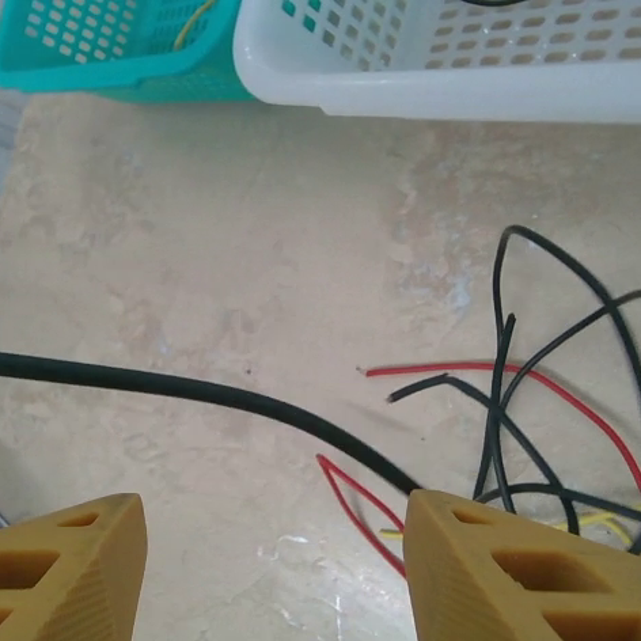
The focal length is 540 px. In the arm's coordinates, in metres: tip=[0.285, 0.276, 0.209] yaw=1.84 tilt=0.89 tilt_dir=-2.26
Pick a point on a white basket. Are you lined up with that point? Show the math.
White basket: at (318, 37)
Going straight down, the gripper lands at: (518, 471)
Error right in the picture ≈ -0.058 m
Error up in the picture ≈ 0.211 m
Picture right, in the arm's axes = (cos(yaw), sin(yaw)) = (cos(1.84), sin(1.84)) = (-0.266, 0.964)
Picture up, in the arm's axes = (-sin(yaw), cos(yaw)) = (-0.964, -0.266)
Move = error right × picture right + error up × picture up = -0.058 × (-0.266, 0.964) + 0.211 × (-0.964, -0.266) = (-0.188, -0.112) m
Target = tip + move = (0.285, 0.276) + (-0.188, -0.112) = (0.097, 0.164) m
Distance to move = √((-0.188)² + (-0.112)²) = 0.219 m
Lined up (within 0.02 m)? 0.219 ≥ 0.02, so no
